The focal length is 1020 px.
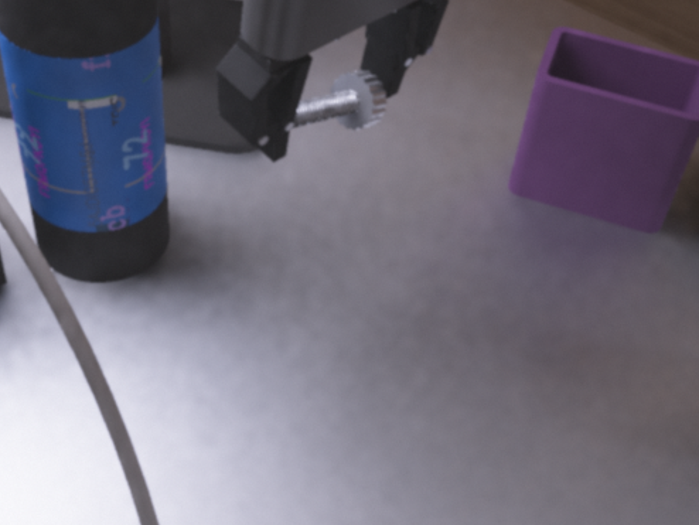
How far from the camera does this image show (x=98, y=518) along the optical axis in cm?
47.1

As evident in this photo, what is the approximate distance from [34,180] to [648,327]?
0.348 metres

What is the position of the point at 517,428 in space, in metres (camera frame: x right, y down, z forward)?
(0.086, 0.085, 0.526)

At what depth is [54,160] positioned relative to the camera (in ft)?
1.669

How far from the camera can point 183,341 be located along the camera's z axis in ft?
1.794

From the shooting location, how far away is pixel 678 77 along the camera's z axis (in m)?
0.623

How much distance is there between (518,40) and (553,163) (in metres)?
0.188

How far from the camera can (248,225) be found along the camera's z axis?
2.011 ft

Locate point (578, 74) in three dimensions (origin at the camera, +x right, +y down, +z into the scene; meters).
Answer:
(0.145, -0.119, 0.645)

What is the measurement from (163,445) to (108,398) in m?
0.130

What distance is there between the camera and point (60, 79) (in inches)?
18.57

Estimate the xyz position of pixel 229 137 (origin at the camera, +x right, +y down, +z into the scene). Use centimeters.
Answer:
(-7.7, -8.0, 65.3)

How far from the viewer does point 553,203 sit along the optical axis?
0.647 m

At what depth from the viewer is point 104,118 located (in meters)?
0.492

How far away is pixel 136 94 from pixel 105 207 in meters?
0.069

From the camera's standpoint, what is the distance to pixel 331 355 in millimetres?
549
